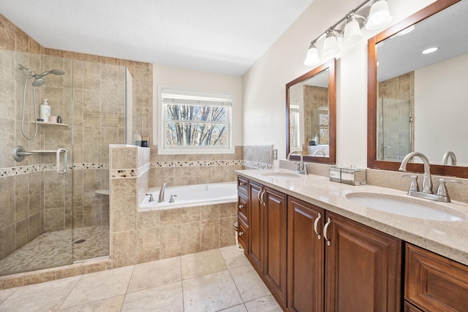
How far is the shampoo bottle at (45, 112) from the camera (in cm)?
208.0
